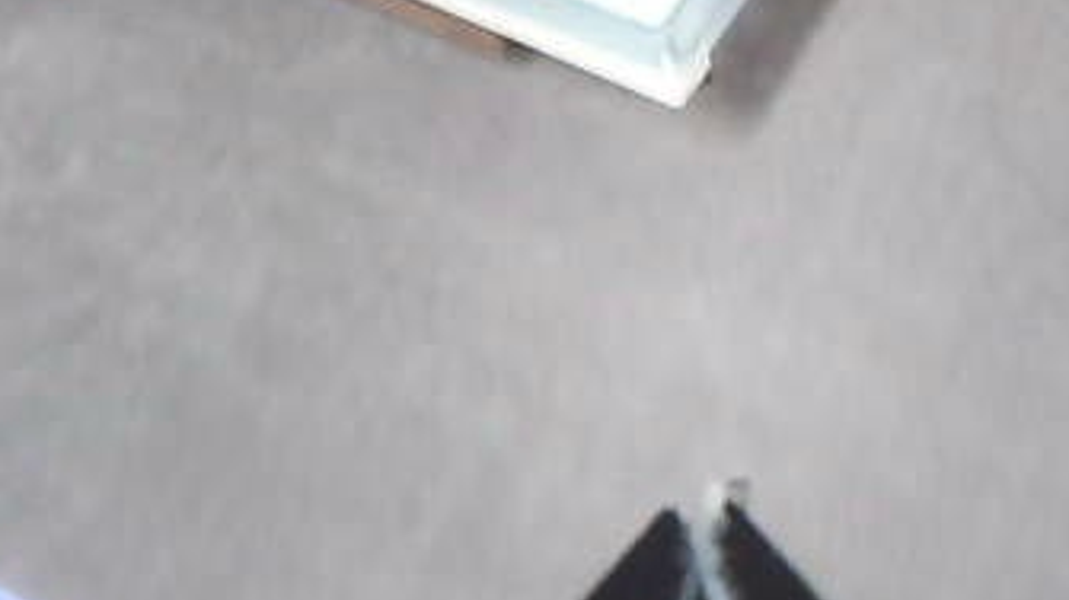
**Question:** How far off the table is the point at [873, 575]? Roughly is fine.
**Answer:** 0 mm

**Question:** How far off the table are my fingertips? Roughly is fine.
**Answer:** 283 mm

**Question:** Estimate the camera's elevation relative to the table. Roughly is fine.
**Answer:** 413 mm

